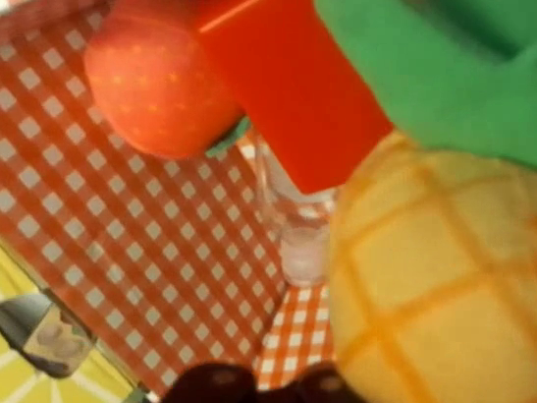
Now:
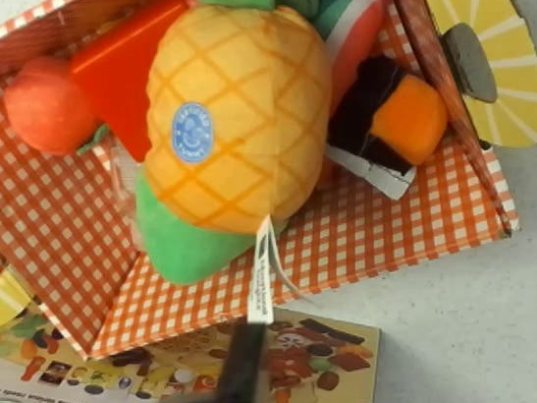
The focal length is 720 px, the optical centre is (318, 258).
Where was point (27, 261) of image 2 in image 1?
[127, 331]
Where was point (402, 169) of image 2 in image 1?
out of view
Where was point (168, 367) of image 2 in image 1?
out of view
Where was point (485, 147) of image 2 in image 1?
out of view
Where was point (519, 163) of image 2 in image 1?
out of view
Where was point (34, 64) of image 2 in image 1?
out of view
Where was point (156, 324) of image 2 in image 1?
out of view
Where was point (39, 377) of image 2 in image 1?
out of view
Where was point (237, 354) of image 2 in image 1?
on the gripper
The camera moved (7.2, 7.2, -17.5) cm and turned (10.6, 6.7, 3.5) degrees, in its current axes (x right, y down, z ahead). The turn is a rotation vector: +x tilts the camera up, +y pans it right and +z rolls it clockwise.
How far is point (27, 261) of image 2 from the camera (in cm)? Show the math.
Same point in image 1: (127, 331)
Lens distortion: small
With the camera's turn undone = (127, 331) rotated by (-10.6, -6.7, -3.5) degrees = (33, 491)
Shift in y = 491 - 261 = 230 px
Pixels from centre = 491 - 258 = 233 px
Depth = (focal length * move down - pixels from centre * move ahead) / shift = (720 * 7.2 - 233 * (-17.5)) / 230 = (5184 - (-4077.5)) / 230 = 9261.5 / 230 = 40.3 cm
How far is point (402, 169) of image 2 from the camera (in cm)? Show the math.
Same point in image 1: out of view, so can't triangulate
Depth ≈ 36.0 cm
